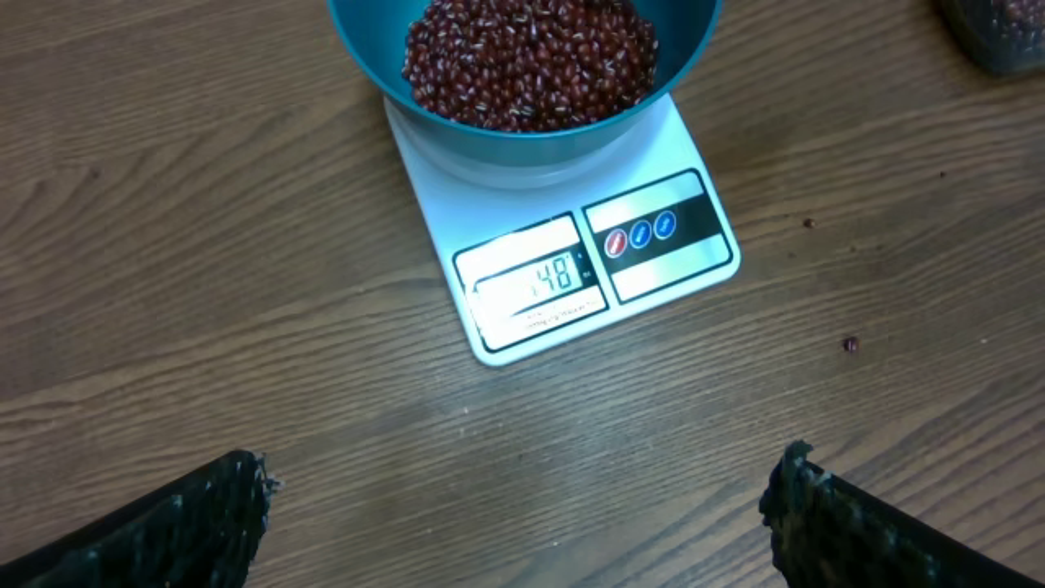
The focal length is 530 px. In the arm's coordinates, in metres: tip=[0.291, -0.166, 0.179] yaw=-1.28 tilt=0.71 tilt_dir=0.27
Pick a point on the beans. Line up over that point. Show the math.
Beans: at (531, 57)
Spot straight below the gripper: (514, 450)
Error right in the image ≈ 0.005 m
Error up in the image ≈ 0.187 m
Image right, in the arm's axes = (cos(yaw), sin(yaw)) = (cos(-1.28), sin(-1.28)) = (0.287, -0.958)
Image up, in the arm's axes = (-sin(yaw), cos(yaw)) = (0.958, 0.287)
Move = error right * image right + error up * image up = 0.005 * (0.287, -0.958) + 0.187 * (0.958, 0.287) = (0.181, 0.049) m
Target = tip + move = (0.291, -0.166) + (0.181, 0.049) = (0.472, -0.117) m
Distance to move = sqrt(0.181^2 + 0.049^2) = 0.188 m
Lined up before the move (within 0.02 m)? 0.188 >= 0.02, so no
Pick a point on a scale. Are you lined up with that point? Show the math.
Scale: at (570, 252)
Spot straight below the gripper: (514, 450)
Error right in the image ≈ 0.027 m
Error up in the image ≈ 0.101 m
Image right, in the arm's axes = (cos(yaw), sin(yaw)) = (cos(-1.28), sin(-1.28)) = (0.287, -0.958)
Image up, in the arm's axes = (-sin(yaw), cos(yaw)) = (0.958, 0.287)
Move = error right * image right + error up * image up = 0.027 * (0.287, -0.958) + 0.101 * (0.958, 0.287) = (0.105, 0.003) m
Target = tip + move = (0.291, -0.166) + (0.105, 0.003) = (0.396, -0.163) m
Distance to move = sqrt(0.105^2 + 0.003^2) = 0.105 m
Lined up (within 0.02 m)? 0.105 >= 0.02, so no
